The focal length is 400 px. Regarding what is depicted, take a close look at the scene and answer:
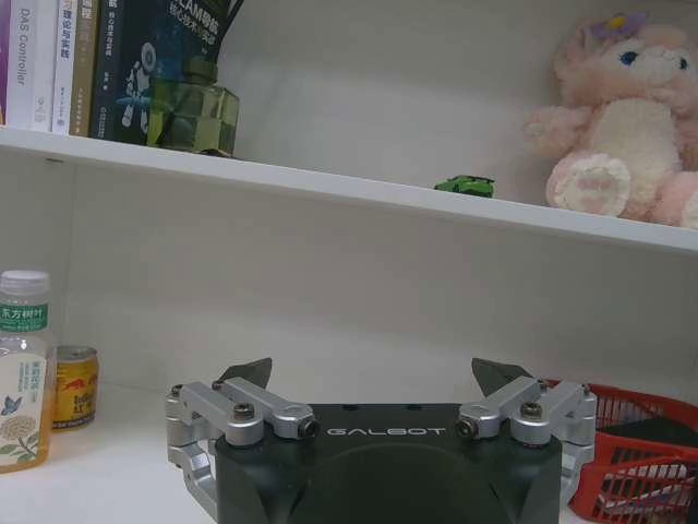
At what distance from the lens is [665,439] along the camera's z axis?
1.617 feet

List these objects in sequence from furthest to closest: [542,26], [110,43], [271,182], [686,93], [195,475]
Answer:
1. [542,26]
2. [686,93]
3. [110,43]
4. [271,182]
5. [195,475]

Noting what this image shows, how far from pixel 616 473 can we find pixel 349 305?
0.359 metres

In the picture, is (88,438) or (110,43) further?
(88,438)

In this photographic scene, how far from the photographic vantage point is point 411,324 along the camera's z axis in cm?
56.2

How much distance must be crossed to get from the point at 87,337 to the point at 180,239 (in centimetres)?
20.4

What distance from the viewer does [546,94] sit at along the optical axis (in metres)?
0.527

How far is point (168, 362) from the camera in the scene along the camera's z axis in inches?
22.64

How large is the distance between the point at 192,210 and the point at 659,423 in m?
0.706

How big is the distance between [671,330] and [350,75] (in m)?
0.577

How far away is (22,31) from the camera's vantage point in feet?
1.253

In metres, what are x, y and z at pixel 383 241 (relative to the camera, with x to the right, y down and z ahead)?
(0.061, -0.022, 0.552)

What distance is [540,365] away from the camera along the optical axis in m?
0.564

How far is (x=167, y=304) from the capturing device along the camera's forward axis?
56.7 cm

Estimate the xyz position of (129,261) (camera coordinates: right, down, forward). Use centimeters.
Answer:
(-30.1, 0.5, 56.1)

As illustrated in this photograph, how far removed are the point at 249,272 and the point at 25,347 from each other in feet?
0.859

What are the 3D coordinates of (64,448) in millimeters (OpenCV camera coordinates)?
(-302, 209, 429)

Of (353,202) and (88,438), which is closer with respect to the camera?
(353,202)

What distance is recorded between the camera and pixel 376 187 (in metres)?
0.347

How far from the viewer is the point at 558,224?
0.353 metres

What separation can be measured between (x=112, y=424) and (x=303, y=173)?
40.0 cm

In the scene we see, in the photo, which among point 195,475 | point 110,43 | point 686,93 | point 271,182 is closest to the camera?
point 195,475

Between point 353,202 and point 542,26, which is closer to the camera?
point 353,202
